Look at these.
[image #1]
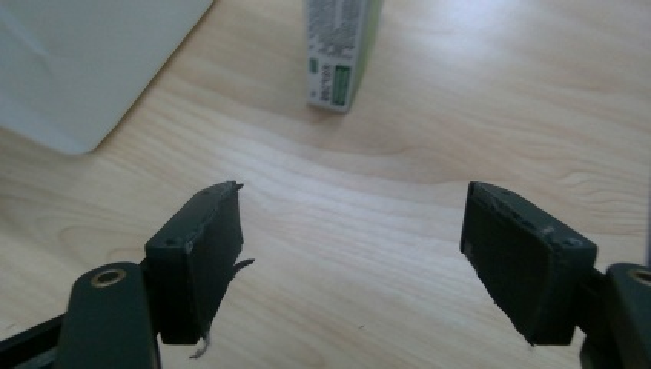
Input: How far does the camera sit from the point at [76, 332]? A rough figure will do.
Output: 5 centimeters
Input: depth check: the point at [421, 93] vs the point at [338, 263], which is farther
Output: the point at [421, 93]
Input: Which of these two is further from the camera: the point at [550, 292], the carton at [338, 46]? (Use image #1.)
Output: the carton at [338, 46]
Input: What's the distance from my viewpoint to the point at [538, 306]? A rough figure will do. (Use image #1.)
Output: 7 centimeters
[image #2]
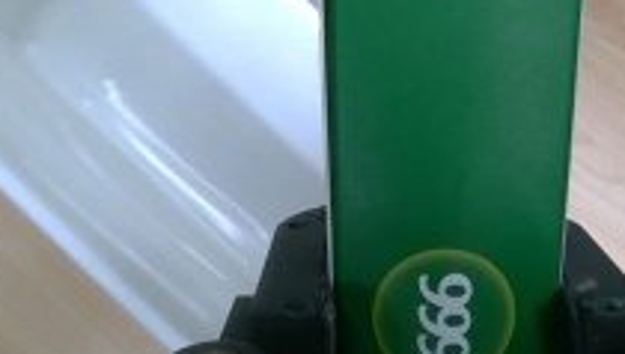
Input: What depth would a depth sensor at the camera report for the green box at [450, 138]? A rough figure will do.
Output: 8 centimeters
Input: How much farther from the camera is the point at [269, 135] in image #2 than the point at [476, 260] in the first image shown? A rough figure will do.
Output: 28 centimeters
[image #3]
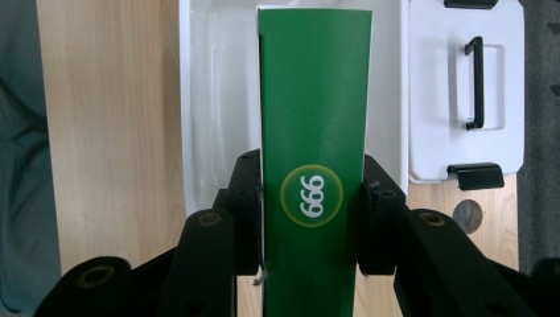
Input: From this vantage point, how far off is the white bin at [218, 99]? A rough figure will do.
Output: 33 centimeters
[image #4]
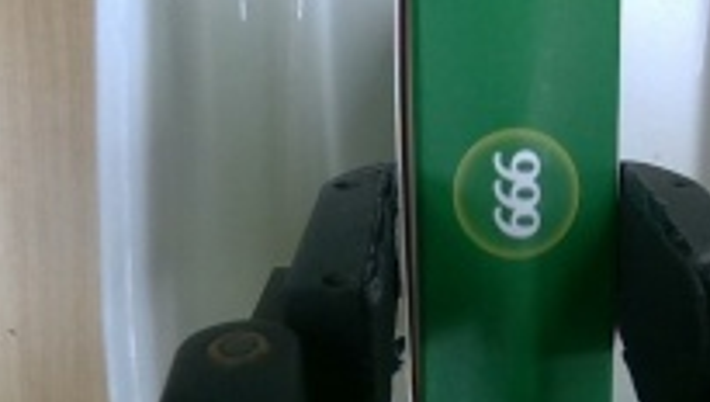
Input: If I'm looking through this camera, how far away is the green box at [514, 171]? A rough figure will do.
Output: 9 centimeters
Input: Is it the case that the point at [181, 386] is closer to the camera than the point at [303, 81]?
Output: yes
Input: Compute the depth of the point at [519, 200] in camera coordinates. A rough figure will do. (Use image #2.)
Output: 8 centimeters
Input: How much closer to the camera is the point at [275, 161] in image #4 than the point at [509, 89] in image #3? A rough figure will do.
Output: 14 centimeters
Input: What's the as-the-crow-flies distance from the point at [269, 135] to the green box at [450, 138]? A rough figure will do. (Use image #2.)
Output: 30 centimeters
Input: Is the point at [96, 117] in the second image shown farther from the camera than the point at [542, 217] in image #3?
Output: no
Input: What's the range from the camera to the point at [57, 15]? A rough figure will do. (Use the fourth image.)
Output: 24 centimeters
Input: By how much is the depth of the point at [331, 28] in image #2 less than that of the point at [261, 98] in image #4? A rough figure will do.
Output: 16 centimeters
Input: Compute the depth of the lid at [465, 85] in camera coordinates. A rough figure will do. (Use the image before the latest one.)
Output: 36 centimeters
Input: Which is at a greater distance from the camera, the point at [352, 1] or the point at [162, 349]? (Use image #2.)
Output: the point at [162, 349]
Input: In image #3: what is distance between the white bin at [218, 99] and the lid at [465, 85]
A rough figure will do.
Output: 31 centimeters
